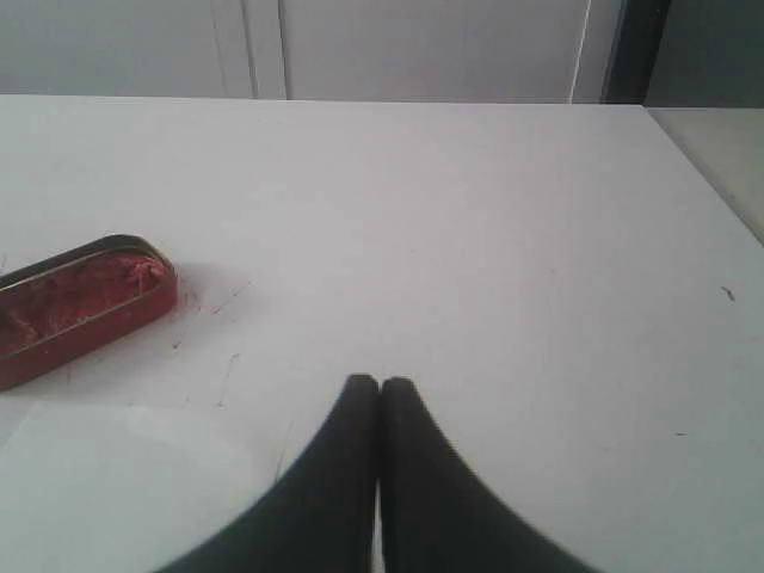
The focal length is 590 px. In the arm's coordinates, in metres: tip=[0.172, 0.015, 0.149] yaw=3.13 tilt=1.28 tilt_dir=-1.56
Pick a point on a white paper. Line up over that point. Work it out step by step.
White paper: at (108, 490)
Going straight down, the gripper lands: below the image
Offset right in the image ≈ -0.138 m
Offset up in the image ≈ 0.084 m
Image right, in the arm's axes = (cos(yaw), sin(yaw)) = (cos(3.13), sin(3.13)) = (-1.000, 0.012)
Image up, in the arm's axes = (-sin(yaw), cos(yaw)) = (-0.012, -1.000)
Move = offset right × image right + offset up × image up = -0.138 × (-1.000, 0.012) + 0.084 × (-0.012, -1.000) = (0.137, -0.086) m
New position = tip + move = (0.172, 0.015) + (0.137, -0.086) = (0.309, -0.071) m
Distance to move = √(0.137² + (-0.086)²) = 0.162 m
Lined up already (within 0.02 m)? 0.162 ≥ 0.02, so no
